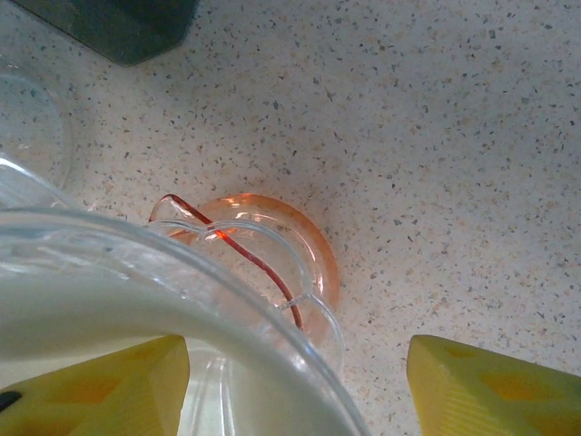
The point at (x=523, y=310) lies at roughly 20 centimetres from the camera.
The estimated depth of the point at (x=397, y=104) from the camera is 20 centimetres.
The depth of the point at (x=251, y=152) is 21 centimetres.
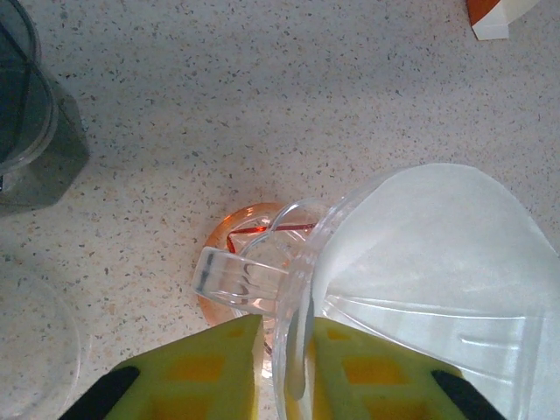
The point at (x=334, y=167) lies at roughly 28 centimetres from the camera.
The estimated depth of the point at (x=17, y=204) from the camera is 20 centimetres.
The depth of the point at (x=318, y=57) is 28 centimetres.
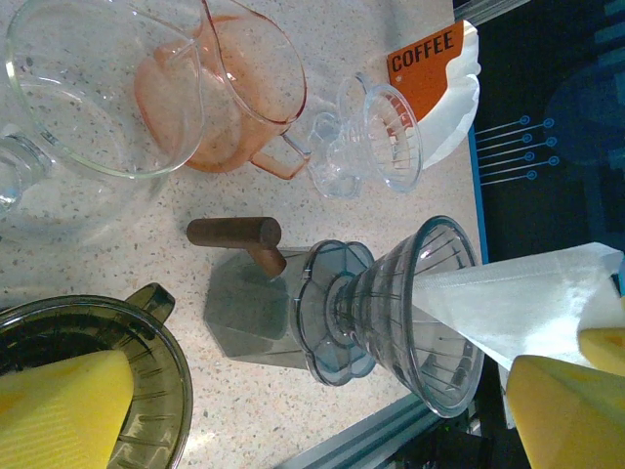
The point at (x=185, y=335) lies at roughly 27 centimetres from the camera.
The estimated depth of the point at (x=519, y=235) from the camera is 74 centimetres.
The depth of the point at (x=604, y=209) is 65 centimetres.
